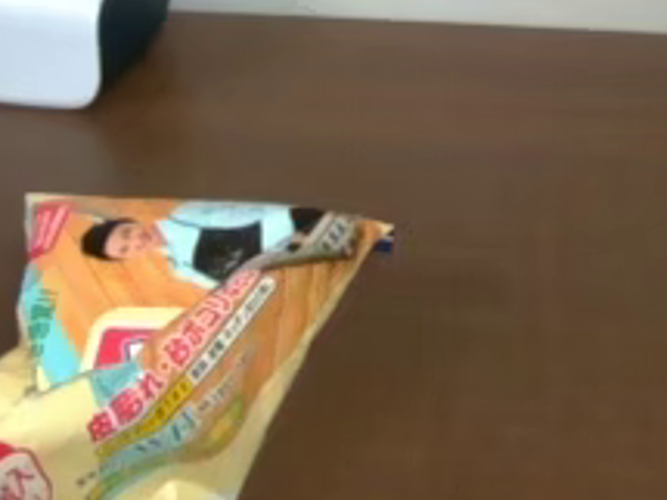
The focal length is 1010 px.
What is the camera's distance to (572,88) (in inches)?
21.84

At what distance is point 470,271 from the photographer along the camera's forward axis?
42.0cm

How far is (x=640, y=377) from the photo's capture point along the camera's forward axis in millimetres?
363

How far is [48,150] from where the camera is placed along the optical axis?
0.52 meters

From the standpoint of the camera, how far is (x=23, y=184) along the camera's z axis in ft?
1.62

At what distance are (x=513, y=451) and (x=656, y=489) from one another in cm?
4.8

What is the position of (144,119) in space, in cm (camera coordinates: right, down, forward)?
(-9.7, -6.9, 54.3)

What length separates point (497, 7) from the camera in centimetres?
63.1

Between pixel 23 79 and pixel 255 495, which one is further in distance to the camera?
pixel 23 79

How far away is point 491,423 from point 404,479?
38mm

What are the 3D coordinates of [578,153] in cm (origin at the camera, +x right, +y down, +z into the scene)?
(12.4, -4.8, 49.5)

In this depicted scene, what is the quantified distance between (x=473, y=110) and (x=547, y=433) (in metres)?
0.24

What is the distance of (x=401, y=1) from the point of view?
2.109ft

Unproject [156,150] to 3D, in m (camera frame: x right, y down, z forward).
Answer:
(-0.086, -0.051, 0.517)

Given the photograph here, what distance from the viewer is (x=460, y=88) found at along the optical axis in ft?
1.84

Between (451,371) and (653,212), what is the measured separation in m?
0.14

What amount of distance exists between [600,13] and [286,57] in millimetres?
202

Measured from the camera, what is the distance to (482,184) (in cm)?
47.4
